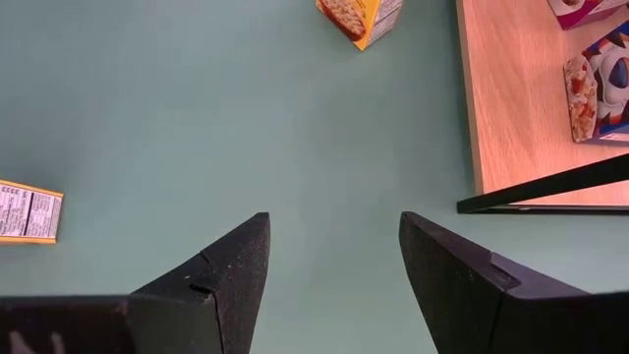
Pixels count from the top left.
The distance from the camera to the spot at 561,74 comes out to 0.28m.
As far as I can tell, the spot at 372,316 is 0.27m from the camera.
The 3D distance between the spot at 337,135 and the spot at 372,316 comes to 0.17m.
